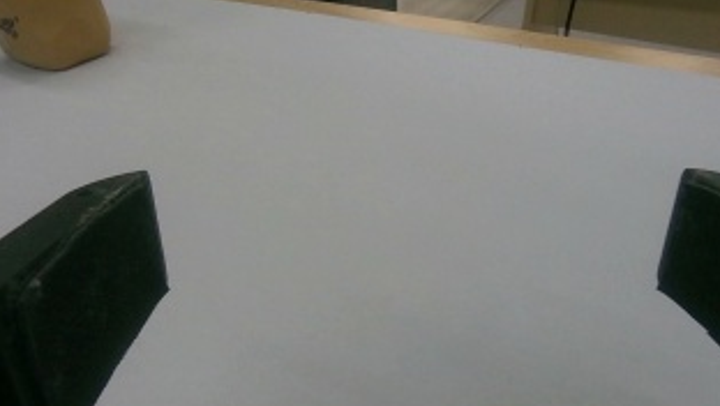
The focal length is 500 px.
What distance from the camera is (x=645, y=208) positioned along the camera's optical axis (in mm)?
231

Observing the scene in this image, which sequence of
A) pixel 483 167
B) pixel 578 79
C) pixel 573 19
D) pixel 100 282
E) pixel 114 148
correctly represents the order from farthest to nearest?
pixel 573 19
pixel 578 79
pixel 114 148
pixel 483 167
pixel 100 282

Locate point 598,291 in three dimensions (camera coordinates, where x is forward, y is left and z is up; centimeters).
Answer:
(19.1, -9.3, -3.4)

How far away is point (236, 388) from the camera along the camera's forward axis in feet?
0.542

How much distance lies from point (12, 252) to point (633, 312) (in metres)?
0.190

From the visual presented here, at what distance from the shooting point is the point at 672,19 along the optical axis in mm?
1306

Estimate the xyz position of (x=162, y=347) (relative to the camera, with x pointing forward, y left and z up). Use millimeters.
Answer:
(180, 70, -51)

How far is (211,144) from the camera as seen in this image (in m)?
0.291

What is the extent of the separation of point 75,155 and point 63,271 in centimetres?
25.4

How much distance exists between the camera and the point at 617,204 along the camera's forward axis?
23.4 centimetres

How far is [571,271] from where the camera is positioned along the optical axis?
0.201 m

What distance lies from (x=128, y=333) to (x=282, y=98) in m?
0.273

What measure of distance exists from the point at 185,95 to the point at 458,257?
0.228m

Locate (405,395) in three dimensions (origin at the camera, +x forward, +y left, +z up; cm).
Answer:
(16.1, -1.5, -6.2)

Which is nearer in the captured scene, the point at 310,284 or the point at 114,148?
the point at 310,284

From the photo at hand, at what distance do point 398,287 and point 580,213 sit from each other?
98 mm

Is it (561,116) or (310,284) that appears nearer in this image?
(310,284)

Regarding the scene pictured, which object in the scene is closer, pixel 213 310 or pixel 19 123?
pixel 213 310

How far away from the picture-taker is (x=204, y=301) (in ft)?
0.643

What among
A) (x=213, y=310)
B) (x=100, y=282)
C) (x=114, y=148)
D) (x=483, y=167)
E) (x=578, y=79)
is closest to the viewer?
(x=100, y=282)

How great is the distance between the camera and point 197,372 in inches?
6.72

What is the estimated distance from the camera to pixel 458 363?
0.169 meters

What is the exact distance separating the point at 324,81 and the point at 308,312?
0.684 ft
